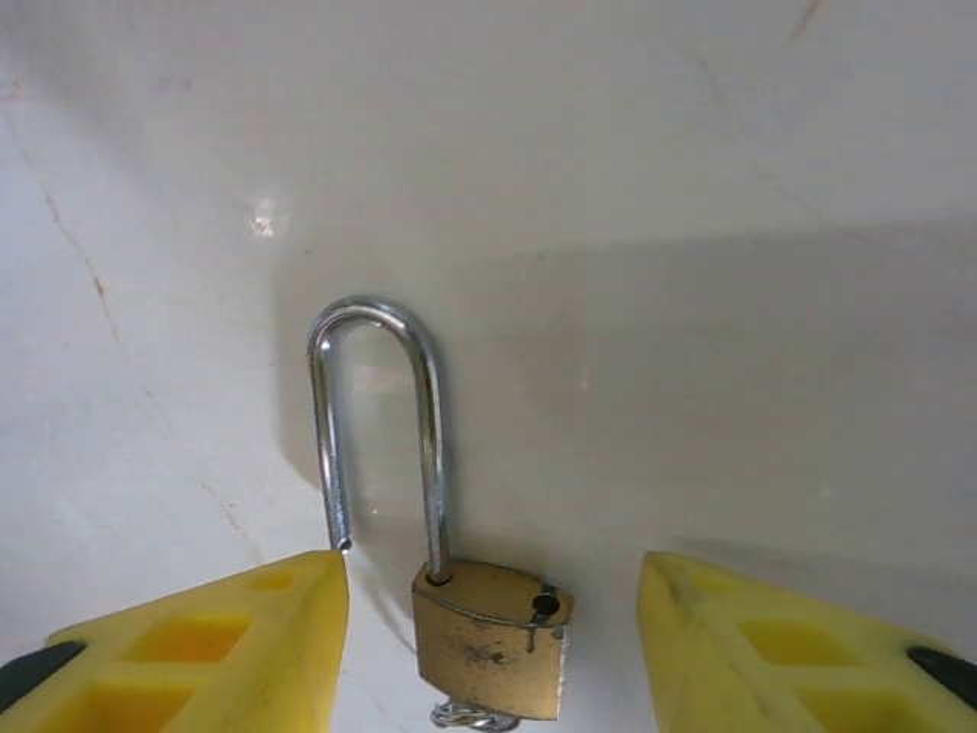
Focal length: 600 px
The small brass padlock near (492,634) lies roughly 1.2 centimetres from the fingertips.
